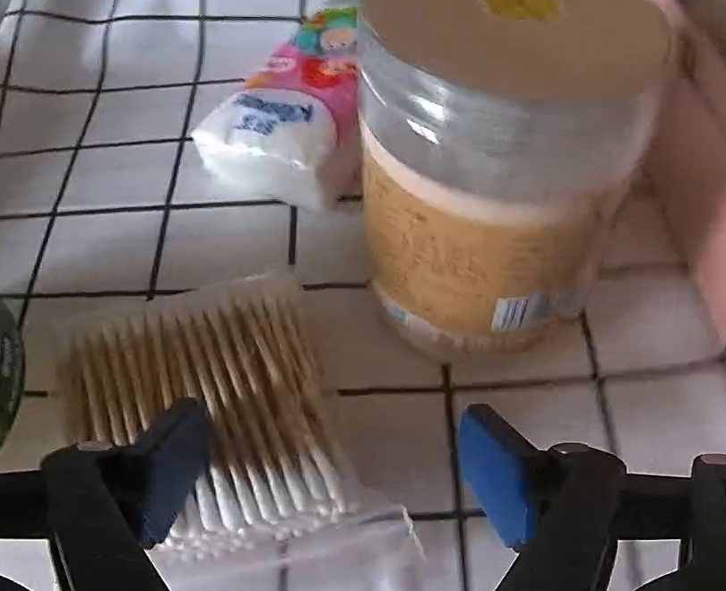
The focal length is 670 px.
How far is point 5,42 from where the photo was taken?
0.900 ft

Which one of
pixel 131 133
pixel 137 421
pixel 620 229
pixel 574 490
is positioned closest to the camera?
pixel 574 490

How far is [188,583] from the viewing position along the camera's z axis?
0.548 feet

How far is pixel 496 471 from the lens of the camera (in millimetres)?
113

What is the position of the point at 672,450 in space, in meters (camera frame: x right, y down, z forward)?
(0.094, 0.048, 0.185)

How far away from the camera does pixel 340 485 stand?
0.586 ft

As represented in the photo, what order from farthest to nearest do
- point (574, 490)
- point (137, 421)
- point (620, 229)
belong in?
point (620, 229) > point (137, 421) > point (574, 490)

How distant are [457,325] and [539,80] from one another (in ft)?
0.250

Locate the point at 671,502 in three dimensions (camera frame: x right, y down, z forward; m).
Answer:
(0.044, 0.030, 0.085)

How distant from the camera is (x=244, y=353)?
19.1 centimetres

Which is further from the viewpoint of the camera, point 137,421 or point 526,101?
point 137,421

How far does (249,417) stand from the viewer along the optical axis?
7.18 inches

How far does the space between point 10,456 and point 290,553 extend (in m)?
0.091

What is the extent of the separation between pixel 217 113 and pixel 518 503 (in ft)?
0.614

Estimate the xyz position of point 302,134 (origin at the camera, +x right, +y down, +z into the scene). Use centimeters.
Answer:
(-2.1, -5.5, 22.5)

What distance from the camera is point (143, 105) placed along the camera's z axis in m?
0.281

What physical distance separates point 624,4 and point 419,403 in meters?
0.124

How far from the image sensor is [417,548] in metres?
0.172

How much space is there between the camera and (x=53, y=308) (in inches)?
8.60

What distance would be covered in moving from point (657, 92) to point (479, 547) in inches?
4.85

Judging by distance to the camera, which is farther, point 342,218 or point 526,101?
point 342,218

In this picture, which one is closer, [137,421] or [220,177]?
[137,421]
